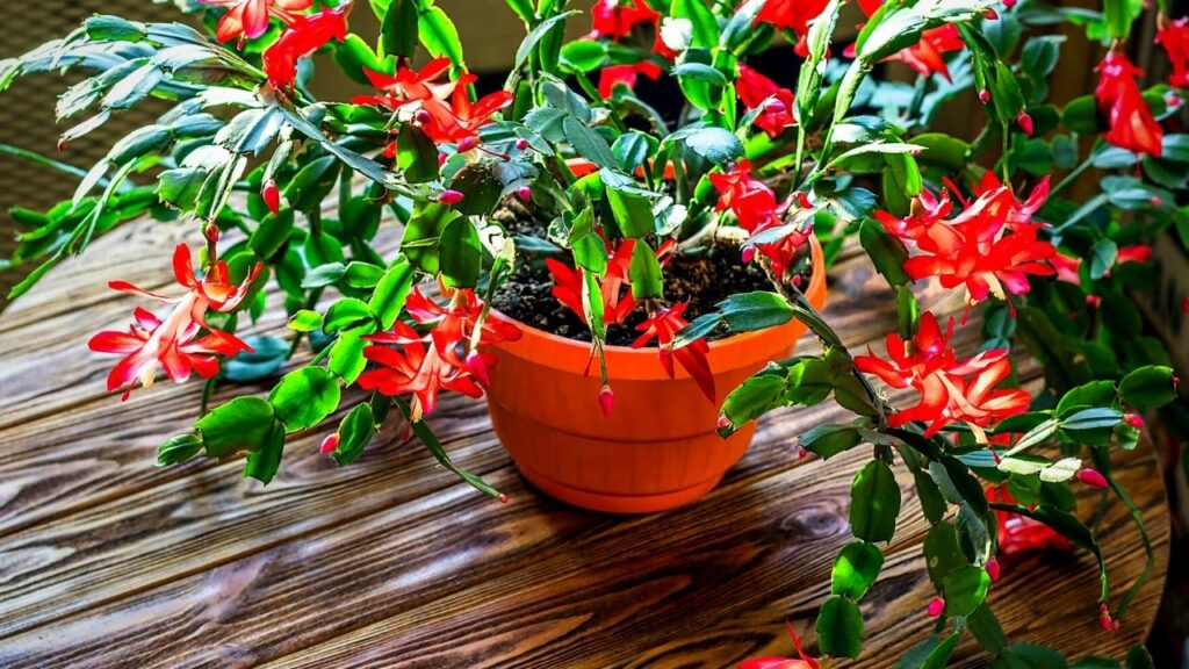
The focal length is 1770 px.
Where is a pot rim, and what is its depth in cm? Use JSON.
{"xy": [650, 351], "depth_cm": 96.0}
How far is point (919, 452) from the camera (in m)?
0.91
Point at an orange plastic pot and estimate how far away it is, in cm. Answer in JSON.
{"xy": [640, 422], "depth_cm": 100.5}
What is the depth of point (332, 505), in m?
1.10
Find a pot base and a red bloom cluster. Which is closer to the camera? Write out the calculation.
Pot base: at (617, 500), depth: about 107.3 cm
Red bloom cluster: at (978, 239), depth: about 88.4 cm
Comparison: 88.4 < 107.3
Answer: red bloom cluster
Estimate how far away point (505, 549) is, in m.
1.06
